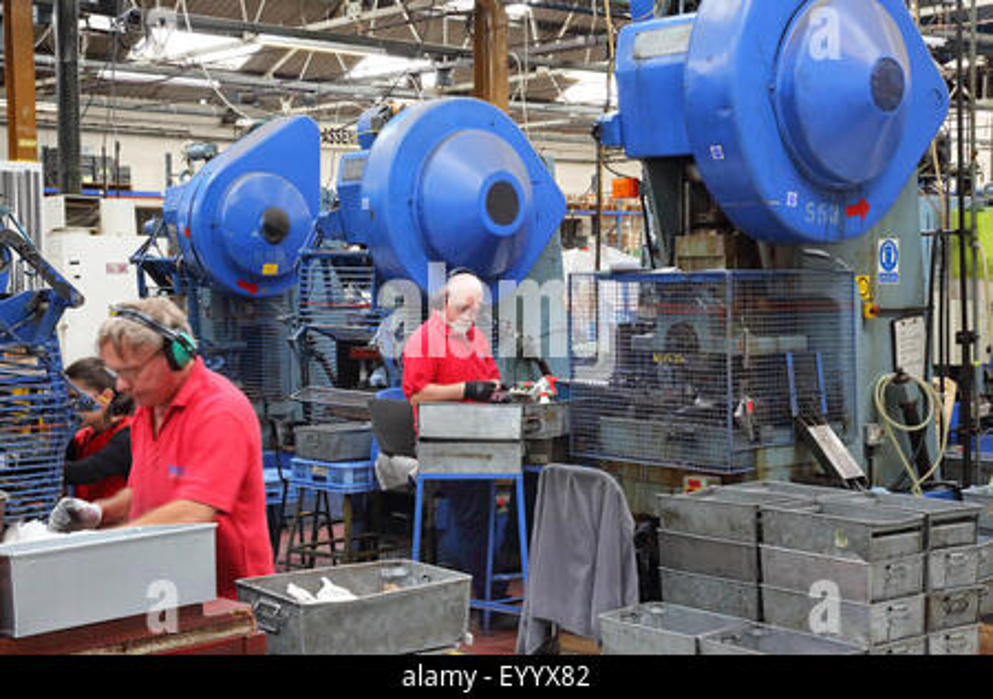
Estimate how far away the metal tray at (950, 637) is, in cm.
354.1
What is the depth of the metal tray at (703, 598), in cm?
367.6
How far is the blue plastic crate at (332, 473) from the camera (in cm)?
564.1
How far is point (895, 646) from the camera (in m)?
3.35
